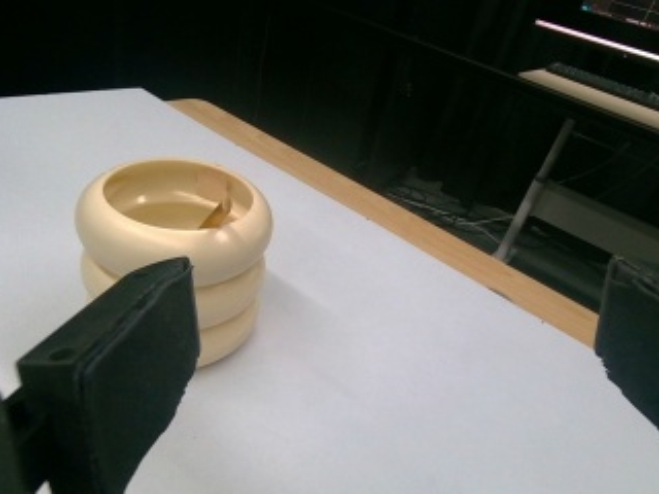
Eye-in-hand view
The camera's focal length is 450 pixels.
The thin brown stick near (219, 210) is at a depth of 22.8 cm.
The spot at pixel (604, 71) appears at a camera distance of 145.2 cm.
The spot at pixel (301, 83) has a depth from the camera of 163.2 cm.
The spot at pixel (235, 143) sits 61.1 cm from the camera.
The spot at pixel (561, 99) is at a depth of 97.7 cm.
The depth of the spot at pixel (295, 291) is 35.9 cm.
